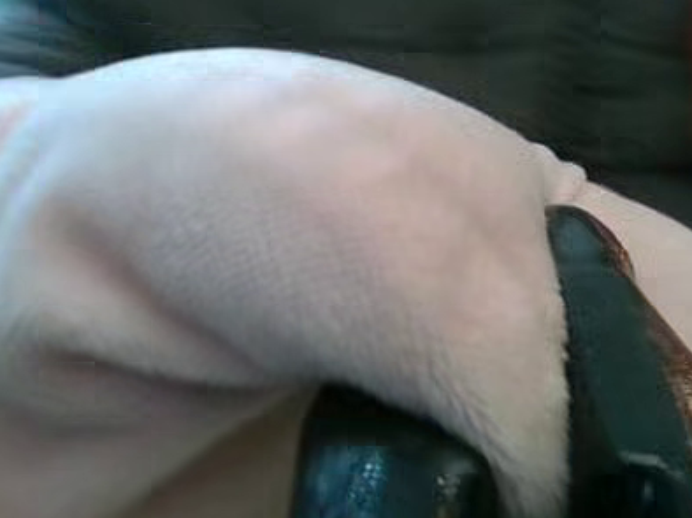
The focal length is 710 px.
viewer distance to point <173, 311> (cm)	6
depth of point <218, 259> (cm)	6
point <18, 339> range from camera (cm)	7
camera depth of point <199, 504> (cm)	8
